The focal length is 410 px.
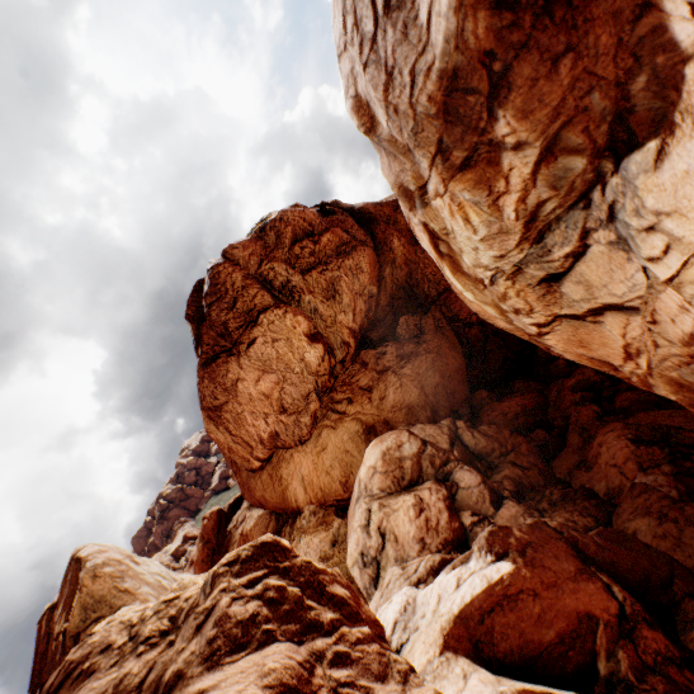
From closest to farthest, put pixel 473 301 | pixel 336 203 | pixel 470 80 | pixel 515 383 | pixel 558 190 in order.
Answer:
pixel 470 80
pixel 558 190
pixel 473 301
pixel 336 203
pixel 515 383

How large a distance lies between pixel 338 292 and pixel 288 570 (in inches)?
783

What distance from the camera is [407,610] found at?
15145mm

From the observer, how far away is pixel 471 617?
41.4ft

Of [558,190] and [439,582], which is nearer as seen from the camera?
[558,190]

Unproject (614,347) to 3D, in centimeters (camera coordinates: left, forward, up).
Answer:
(-713, 1125, 2)

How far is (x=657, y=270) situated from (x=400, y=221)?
2608 cm

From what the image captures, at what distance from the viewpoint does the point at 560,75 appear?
8.01m

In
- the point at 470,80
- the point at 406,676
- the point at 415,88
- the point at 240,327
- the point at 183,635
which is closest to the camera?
the point at 470,80

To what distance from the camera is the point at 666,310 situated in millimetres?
8684

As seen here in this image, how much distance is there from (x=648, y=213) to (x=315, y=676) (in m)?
14.2

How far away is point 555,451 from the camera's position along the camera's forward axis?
3073 centimetres

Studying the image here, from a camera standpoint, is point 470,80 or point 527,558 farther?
point 527,558

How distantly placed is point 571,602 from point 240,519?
34644 millimetres

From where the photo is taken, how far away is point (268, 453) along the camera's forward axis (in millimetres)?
33375

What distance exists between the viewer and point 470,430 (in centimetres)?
3060

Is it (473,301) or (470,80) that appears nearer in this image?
(470,80)

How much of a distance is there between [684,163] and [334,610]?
1576 cm

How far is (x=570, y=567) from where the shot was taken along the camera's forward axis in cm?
1303

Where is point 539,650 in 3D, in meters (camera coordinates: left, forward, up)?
(-5.47, 12.15, -8.65)

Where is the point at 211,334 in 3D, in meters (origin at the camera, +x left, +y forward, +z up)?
(11.32, 33.11, 1.09)

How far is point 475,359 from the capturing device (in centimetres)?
3854

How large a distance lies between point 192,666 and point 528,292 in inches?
603
